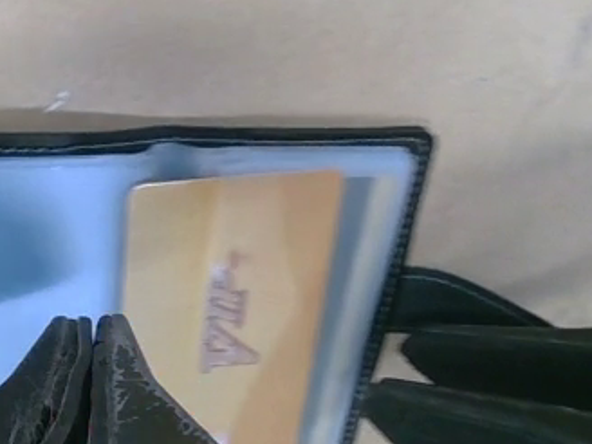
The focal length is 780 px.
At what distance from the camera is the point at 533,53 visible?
0.23 meters

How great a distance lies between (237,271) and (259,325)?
18 millimetres

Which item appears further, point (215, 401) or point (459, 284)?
point (459, 284)

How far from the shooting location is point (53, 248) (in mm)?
165

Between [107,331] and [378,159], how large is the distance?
0.10m

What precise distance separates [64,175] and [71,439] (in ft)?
0.28

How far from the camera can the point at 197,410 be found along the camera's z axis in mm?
201

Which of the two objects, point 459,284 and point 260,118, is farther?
point 459,284

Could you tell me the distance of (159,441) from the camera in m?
0.08

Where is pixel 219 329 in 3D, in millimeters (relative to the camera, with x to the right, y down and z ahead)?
(-20, 27, 196)

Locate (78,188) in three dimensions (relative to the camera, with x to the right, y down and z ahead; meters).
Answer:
(-0.047, -0.007, 0.163)

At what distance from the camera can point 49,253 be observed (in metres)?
0.17

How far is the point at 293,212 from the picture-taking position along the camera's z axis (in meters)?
0.20

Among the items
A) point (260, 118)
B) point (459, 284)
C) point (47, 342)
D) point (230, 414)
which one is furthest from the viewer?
point (459, 284)

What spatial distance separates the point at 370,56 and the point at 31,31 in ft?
0.28

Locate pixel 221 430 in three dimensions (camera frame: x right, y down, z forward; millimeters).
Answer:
(-21, 55, 207)

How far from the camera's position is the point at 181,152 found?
173 millimetres

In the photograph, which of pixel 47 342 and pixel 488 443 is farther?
pixel 488 443

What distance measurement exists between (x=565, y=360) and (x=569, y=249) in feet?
0.23

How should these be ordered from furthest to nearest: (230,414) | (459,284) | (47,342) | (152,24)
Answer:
(459,284) → (230,414) → (152,24) → (47,342)

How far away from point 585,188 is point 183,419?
199 mm

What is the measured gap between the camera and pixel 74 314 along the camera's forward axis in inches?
6.83

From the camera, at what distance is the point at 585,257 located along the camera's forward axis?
0.903 feet
